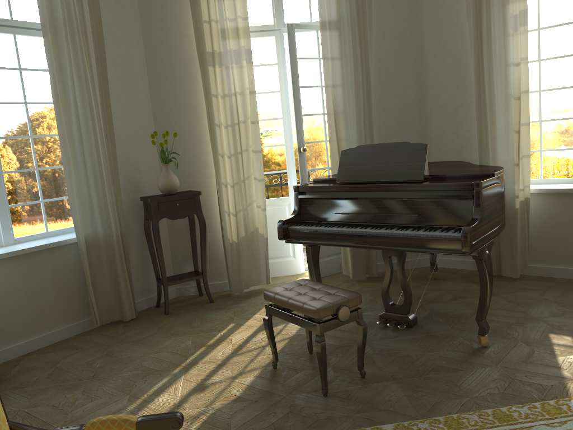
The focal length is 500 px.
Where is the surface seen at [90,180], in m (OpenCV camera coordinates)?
(-1.70, -0.30, 4.32)

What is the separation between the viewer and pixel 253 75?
488 cm

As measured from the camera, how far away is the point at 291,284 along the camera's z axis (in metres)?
3.35

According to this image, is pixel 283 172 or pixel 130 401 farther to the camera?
pixel 283 172

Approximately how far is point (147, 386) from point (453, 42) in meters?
4.21

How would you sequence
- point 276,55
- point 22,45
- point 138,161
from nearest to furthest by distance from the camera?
point 22,45 < point 138,161 < point 276,55

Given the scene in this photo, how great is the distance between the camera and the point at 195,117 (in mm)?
5051

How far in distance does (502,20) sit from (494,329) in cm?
274

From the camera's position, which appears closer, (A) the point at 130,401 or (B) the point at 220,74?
(A) the point at 130,401

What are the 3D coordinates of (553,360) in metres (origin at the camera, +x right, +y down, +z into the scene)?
(1.69, 0.92, 3.14)

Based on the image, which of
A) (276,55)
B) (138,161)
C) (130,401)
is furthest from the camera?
(276,55)

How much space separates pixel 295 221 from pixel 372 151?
83cm

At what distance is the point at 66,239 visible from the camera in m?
4.29

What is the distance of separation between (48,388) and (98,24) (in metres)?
2.99

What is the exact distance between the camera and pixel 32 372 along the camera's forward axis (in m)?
3.69

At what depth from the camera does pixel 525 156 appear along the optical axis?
457cm

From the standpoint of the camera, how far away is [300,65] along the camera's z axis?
516cm

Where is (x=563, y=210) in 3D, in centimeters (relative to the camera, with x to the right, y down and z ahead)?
(257, -4, 461)

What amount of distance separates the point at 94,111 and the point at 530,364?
12.7 feet

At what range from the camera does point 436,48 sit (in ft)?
16.7

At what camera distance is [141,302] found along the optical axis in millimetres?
4921

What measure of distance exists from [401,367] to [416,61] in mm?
3329
